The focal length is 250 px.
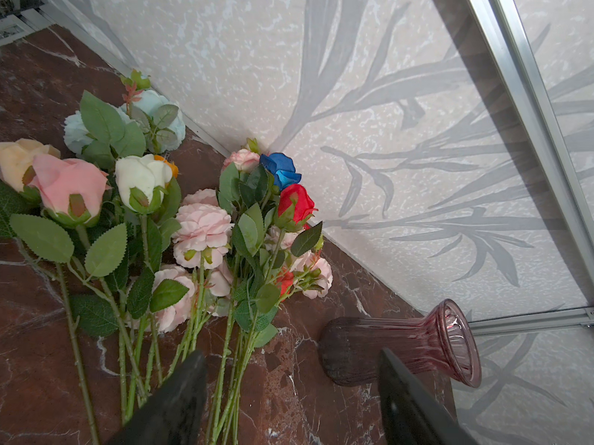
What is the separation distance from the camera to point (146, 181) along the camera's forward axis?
0.260m

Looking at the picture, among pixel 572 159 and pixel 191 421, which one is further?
pixel 572 159

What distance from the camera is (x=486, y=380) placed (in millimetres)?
729

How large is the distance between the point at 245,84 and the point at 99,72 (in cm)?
20.4

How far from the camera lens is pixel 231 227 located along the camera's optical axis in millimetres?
296

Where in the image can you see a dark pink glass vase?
(398, 347)

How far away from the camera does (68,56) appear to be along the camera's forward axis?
325 millimetres

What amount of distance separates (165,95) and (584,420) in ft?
3.556

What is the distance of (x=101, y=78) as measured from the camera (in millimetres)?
346

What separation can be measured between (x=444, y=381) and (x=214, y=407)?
70.4 centimetres

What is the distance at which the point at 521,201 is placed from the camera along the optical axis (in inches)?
18.47

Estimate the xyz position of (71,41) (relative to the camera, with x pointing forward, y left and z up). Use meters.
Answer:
(0.336, 0.312, 0.234)

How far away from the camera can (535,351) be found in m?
0.690

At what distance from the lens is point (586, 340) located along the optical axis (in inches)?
24.98

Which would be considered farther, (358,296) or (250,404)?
(358,296)

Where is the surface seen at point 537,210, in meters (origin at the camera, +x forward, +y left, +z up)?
(0.477, -0.448, 0.021)

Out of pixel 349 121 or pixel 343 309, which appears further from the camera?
pixel 343 309

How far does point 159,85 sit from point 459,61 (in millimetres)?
454
